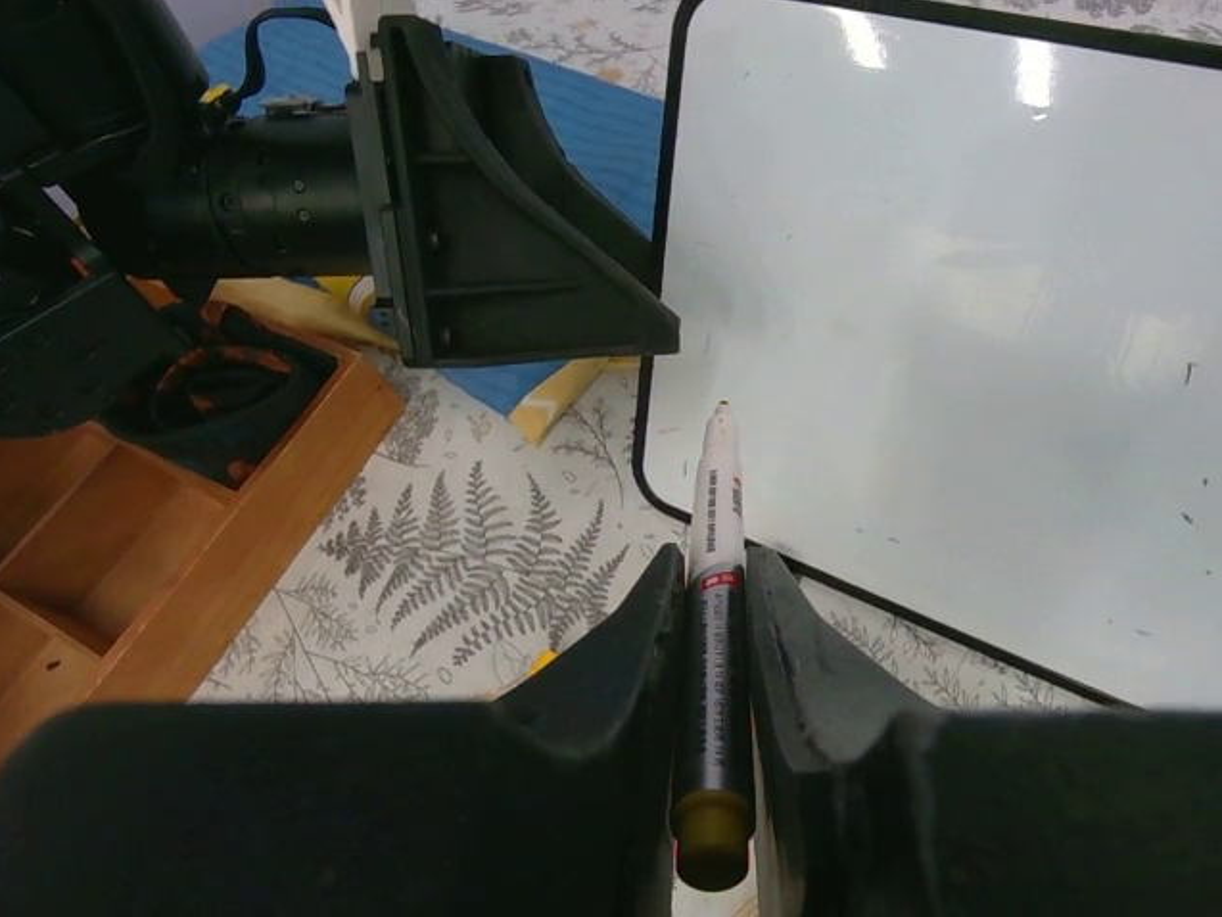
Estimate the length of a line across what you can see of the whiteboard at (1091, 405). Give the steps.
Real size: about 20.2 cm
Opposite edges: (1048, 667), (1148, 60)
Apparent size = sqrt((1148 - 1048)^2 + (667 - 60)^2) = 615 px
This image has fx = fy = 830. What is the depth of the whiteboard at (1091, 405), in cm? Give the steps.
Distance from the camera = focal length * real size / apparent size = 830 * 20.2 / 615 = 27.3 cm
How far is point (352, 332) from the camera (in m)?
0.46
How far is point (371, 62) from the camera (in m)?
0.23
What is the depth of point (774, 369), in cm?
31.4
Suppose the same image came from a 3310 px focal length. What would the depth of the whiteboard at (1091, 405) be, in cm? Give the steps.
Distance from the camera = focal length * real size / apparent size = 3310 * 20.2 / 615 = 108.7 cm
